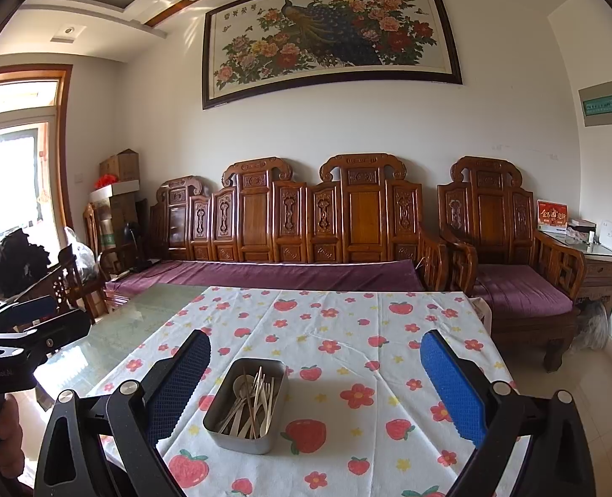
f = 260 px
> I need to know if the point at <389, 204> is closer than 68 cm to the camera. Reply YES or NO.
NO.
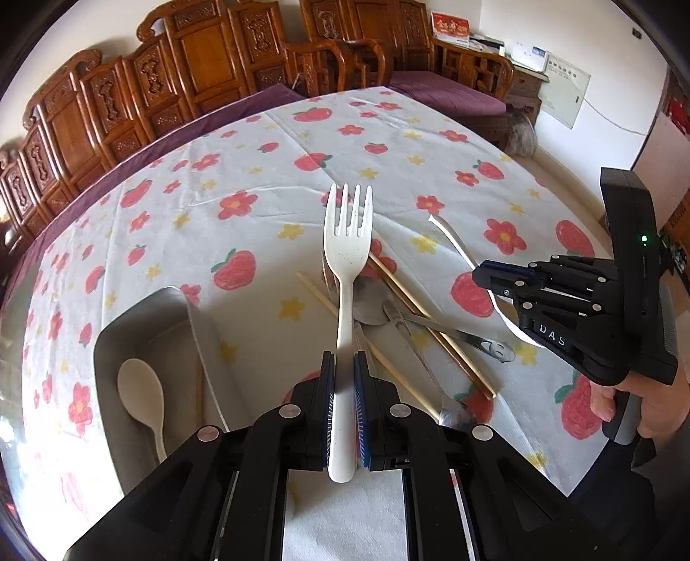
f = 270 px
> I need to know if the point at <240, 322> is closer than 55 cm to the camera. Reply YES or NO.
YES.
